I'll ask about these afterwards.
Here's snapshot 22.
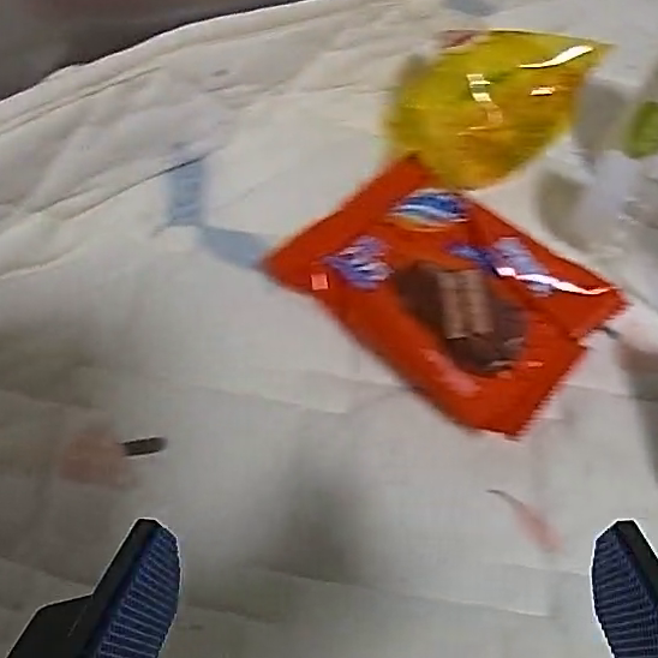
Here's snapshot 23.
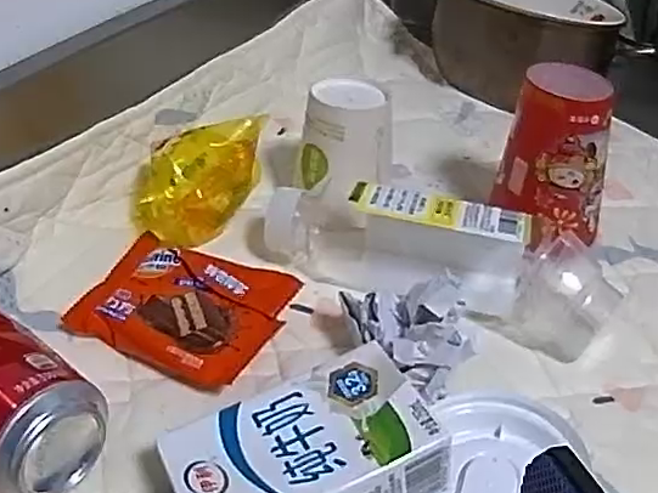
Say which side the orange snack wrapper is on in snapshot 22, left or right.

right

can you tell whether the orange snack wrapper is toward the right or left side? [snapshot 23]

left

